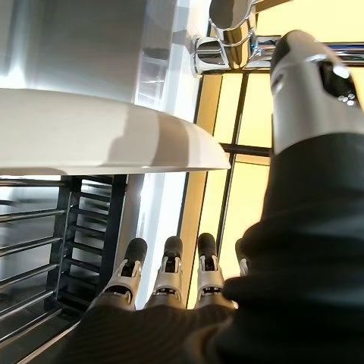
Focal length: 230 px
Along the viewing direction, how far away is pixel column 28, row 305?
[A] 16 inches [B] 10 inches
-> [B]
whats closer to the camera pixel column 345, row 115 or pixel column 112, row 213
[A] pixel column 345, row 115 [B] pixel column 112, row 213
-> [A]
ok so pixel column 77, row 300 and pixel column 265, row 133, which one is further away from the camera in this shot
[A] pixel column 77, row 300 [B] pixel column 265, row 133
-> [B]
what is distance of pixel column 93, row 287 to the camera
[A] 11 inches [B] 6 inches
-> [A]
Please report the distance between the lens and pixel column 99, row 262.
[A] 11 inches [B] 20 inches
-> [A]
